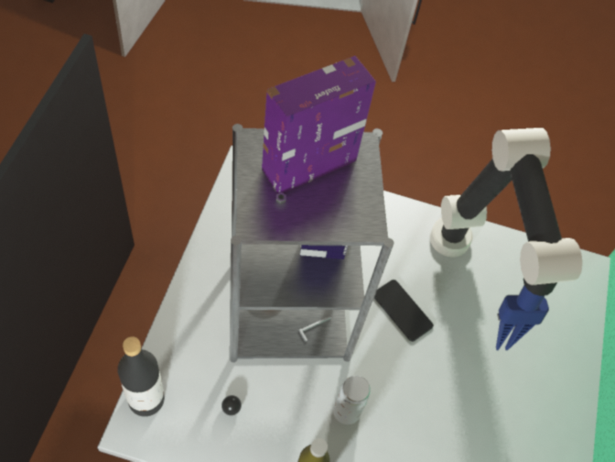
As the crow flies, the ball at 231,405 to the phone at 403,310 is 1.5 ft.
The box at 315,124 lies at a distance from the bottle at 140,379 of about 2.0 ft.
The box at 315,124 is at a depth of 3.9 ft.
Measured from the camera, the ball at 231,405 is 5.3 ft away.
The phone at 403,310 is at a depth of 5.9 ft.
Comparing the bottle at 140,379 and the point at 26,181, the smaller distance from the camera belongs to the bottle at 140,379.
